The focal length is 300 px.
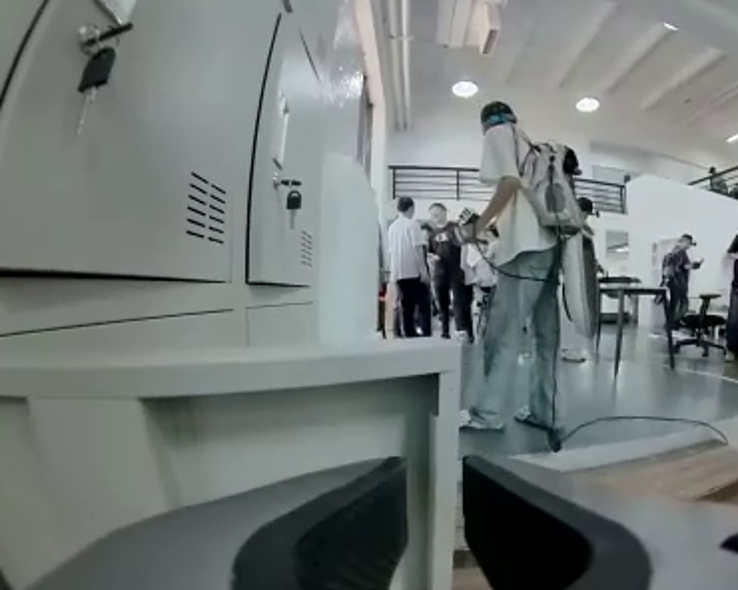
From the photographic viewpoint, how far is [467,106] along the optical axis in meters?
5.287

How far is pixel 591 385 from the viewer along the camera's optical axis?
1715mm

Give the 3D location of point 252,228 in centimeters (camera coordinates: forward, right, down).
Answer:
(37.9, -14.8, -8.4)

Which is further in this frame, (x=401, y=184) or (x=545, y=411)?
(x=401, y=184)

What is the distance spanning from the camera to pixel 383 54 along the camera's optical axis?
4.188 meters

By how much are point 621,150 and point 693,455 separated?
6138 mm

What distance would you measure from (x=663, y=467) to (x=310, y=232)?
1612 millimetres

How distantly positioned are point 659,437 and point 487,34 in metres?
5.312

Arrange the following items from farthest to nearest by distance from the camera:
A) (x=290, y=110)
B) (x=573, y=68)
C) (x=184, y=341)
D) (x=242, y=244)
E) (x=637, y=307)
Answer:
1. (x=637, y=307)
2. (x=573, y=68)
3. (x=290, y=110)
4. (x=242, y=244)
5. (x=184, y=341)

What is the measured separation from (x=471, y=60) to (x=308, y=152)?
5.746m

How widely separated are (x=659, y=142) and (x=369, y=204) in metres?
6.841

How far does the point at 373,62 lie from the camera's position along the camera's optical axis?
13.875 feet

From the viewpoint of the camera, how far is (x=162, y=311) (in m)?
0.238

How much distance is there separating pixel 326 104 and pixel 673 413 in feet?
7.216

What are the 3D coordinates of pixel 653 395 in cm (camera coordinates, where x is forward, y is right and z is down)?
(138.0, 186.5, 67.2)

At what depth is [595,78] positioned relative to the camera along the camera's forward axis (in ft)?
12.419

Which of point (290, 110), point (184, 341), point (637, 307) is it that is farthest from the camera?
point (637, 307)

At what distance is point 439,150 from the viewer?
5.782 metres

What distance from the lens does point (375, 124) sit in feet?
17.556

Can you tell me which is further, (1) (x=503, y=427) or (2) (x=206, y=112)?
(1) (x=503, y=427)

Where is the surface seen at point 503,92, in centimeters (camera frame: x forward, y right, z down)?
(486.4, 242.7, -401.9)

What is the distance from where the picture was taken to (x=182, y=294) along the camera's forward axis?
0.263 meters

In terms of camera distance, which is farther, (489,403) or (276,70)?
(489,403)
